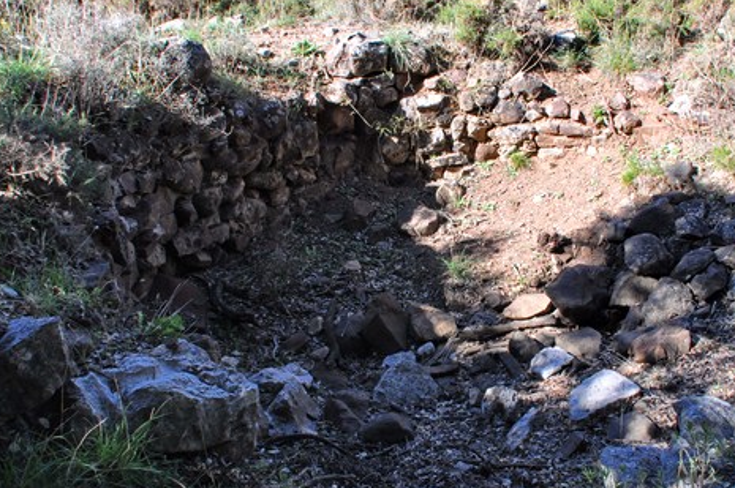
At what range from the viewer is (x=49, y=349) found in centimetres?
325

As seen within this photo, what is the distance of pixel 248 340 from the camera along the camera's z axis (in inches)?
233

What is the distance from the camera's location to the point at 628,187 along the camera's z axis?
7194mm

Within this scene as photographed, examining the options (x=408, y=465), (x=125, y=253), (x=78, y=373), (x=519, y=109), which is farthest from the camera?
(x=519, y=109)

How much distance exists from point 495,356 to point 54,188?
2859 mm

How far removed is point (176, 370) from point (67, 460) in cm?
75

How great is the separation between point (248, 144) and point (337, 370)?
231cm

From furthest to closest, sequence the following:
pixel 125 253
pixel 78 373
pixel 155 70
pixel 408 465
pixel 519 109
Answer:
pixel 519 109 → pixel 155 70 → pixel 125 253 → pixel 408 465 → pixel 78 373

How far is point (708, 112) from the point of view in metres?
7.44

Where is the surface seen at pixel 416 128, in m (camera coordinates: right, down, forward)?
(0.48, -1.11, 8.25)

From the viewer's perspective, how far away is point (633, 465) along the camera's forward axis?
3699mm

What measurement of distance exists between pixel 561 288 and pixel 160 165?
300 centimetres

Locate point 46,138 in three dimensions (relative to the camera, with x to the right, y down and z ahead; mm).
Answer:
(-1845, -613, 5167)

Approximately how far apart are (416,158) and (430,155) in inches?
5.6

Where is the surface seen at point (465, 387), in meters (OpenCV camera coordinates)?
(0.62, 0.91, 5.37)

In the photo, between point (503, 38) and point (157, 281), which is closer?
point (157, 281)

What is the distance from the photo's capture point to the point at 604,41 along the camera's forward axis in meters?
8.59

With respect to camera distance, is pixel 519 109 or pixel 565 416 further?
pixel 519 109

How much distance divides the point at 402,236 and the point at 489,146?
4.62ft

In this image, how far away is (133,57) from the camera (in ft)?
21.0

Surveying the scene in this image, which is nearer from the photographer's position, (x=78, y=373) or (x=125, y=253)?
(x=78, y=373)

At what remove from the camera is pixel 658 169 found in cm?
719

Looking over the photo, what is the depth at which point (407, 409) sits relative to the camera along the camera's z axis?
16.7 feet
